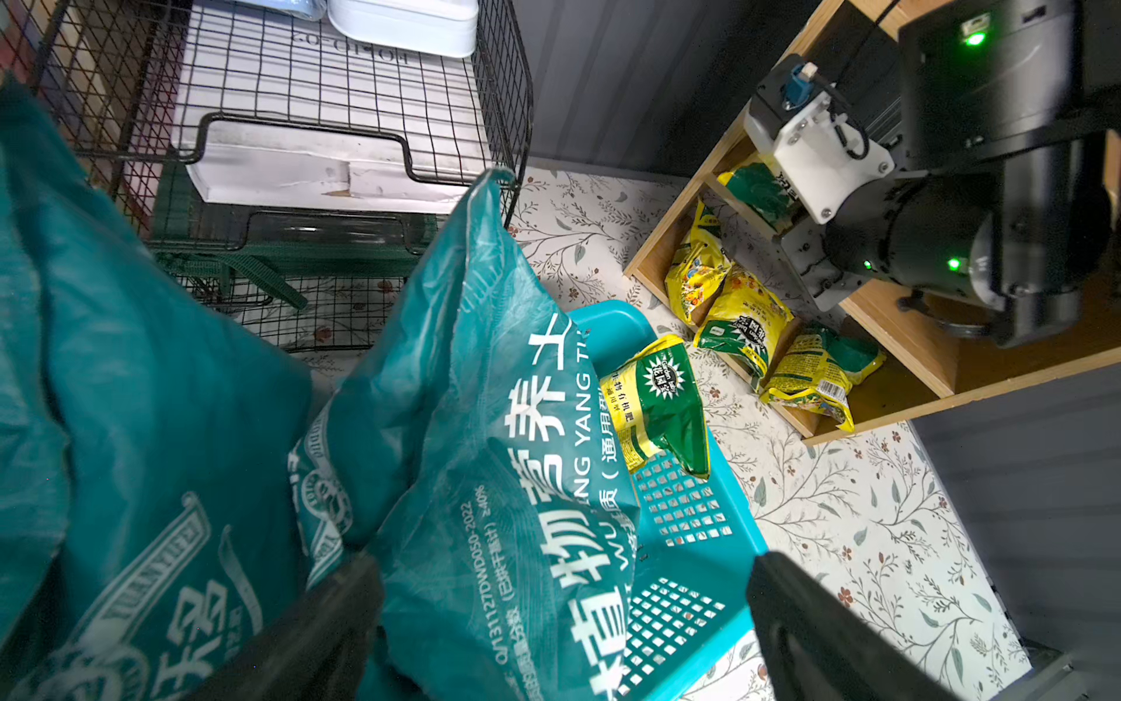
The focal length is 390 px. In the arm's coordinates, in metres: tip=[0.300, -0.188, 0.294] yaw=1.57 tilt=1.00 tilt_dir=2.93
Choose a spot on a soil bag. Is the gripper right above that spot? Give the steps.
Soil bag: at (486, 474)
Going straight down, the gripper lands at: (512, 574)
Gap right in the picture ≈ -0.011 m
Gap up in the picture ≈ 0.035 m
Picture right, in the arm's axes = (cos(yaw), sin(yaw)) = (cos(1.57), sin(1.57)) = (0.001, 1.000)
Picture up, in the arm's axes = (-sin(yaw), cos(yaw)) = (-1.000, 0.001)
Move = gap right × picture right + gap up × picture up = -0.011 × (0.001, 1.000) + 0.035 × (-1.000, 0.001) = (-0.035, -0.011) m
New position = tip + move = (0.300, -0.188) + (-0.035, -0.011) = (0.265, -0.199) m
Length of the move = √((-0.035)² + (-0.011)²) = 0.037 m
Lined up (within 0.02 m)? 0.037 ≥ 0.02, so no
